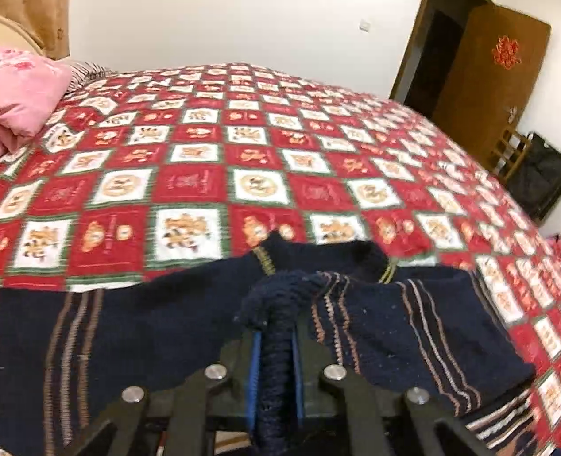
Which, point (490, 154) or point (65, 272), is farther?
point (490, 154)

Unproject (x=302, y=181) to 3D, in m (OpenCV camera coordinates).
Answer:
(0.034, -0.073, 0.424)

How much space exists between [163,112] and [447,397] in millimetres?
702

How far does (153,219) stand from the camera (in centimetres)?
29.0

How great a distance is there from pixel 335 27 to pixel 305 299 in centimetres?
216.5

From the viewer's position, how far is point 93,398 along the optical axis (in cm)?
13.7

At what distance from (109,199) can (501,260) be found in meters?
0.668

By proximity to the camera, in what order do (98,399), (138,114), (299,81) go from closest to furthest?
(98,399), (138,114), (299,81)

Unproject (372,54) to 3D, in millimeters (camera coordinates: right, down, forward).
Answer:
(746, -1429, 1792)

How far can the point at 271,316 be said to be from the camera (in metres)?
0.113

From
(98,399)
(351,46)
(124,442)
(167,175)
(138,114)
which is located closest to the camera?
(124,442)

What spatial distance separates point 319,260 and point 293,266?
0.109 feet

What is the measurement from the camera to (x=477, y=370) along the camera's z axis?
0.654 feet

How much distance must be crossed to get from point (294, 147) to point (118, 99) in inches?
20.59

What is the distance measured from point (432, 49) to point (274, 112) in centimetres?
396.1

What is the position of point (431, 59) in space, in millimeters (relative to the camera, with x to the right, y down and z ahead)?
(2198, -2514, 2945)

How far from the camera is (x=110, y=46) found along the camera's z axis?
45.57 inches

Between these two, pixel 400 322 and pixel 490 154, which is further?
pixel 490 154

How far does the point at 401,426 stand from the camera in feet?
0.185

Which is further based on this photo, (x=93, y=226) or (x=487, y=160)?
(x=487, y=160)

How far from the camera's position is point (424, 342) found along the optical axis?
0.213m

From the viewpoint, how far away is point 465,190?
1.884ft

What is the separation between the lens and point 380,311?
0.218 m
